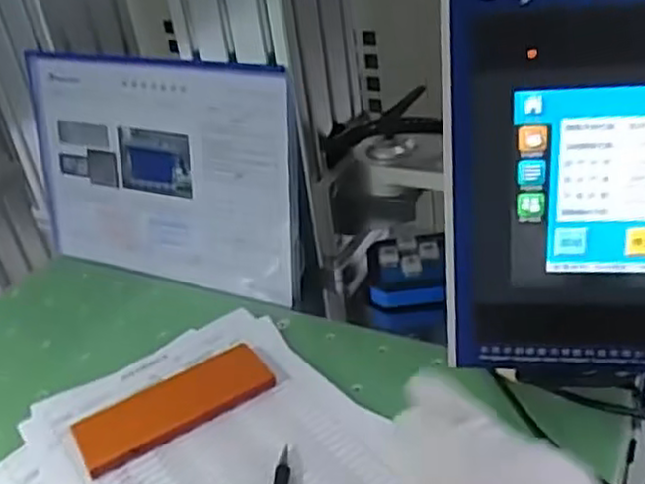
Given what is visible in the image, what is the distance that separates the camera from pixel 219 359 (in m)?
0.60

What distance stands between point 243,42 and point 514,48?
27.5 centimetres

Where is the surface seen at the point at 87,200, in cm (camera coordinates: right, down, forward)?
(-24.1, -4.3, 73.7)

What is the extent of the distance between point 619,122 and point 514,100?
6.1cm

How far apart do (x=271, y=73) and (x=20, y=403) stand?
344mm

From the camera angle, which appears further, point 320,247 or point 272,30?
point 320,247

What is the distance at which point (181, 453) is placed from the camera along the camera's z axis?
20.82 inches

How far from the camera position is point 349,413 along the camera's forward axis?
52.8 centimetres

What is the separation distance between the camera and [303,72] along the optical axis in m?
0.61

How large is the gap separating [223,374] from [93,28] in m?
0.40

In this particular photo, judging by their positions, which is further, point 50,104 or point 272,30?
point 50,104

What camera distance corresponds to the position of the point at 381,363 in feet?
1.92

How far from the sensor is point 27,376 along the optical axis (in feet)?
2.05

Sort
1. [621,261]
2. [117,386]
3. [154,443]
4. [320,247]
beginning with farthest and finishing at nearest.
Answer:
1. [320,247]
2. [117,386]
3. [154,443]
4. [621,261]

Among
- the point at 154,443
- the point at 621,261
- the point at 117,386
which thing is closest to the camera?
the point at 621,261

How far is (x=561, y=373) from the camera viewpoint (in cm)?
52.8

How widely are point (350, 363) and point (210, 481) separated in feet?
0.49

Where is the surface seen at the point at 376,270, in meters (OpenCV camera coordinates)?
(0.052, 0.027, 0.674)

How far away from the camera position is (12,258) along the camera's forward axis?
102.0 cm

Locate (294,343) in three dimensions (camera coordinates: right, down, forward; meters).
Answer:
(-0.024, 0.088, 0.618)

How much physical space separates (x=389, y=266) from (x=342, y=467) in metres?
0.22

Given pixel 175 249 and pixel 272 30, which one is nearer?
pixel 272 30

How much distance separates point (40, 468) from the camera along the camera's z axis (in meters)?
0.54
